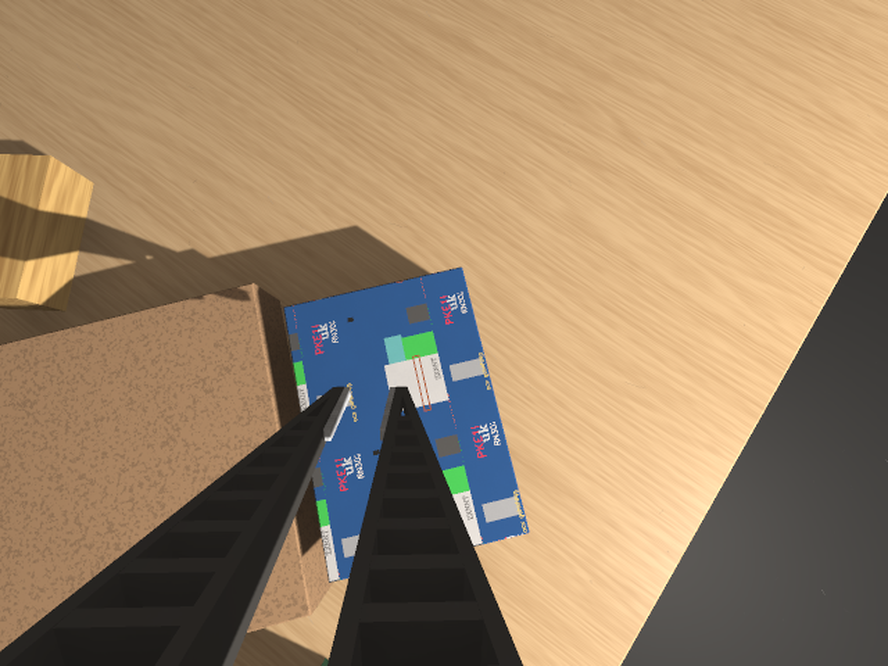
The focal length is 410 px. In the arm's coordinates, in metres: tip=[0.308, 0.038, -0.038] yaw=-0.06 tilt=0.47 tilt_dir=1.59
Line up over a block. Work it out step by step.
Block: pixel (39, 231)
Where the gripper would land: (388, 396)
Error right in the picture ~ -0.217 m
Error up in the picture ~ 0.100 m
Picture right, in the arm's axes = (cos(yaw), sin(yaw)) = (cos(-0.06), sin(-0.06)) = (0.998, -0.060)
Picture up, in the arm's axes = (-sin(yaw), cos(yaw)) = (0.060, 0.998)
Move = error right * picture right + error up * picture up = -0.217 * (0.998, -0.060) + 0.100 * (0.060, 0.998) = (-0.211, 0.113) m
New position = tip + move = (0.308, 0.038) + (-0.211, 0.113) = (0.097, 0.151) m
Length of the move = sqrt((-0.211)**2 + 0.113**2) = 0.239 m
Lined up to begin with (within 0.02 m)? 0.239 >= 0.02, so no
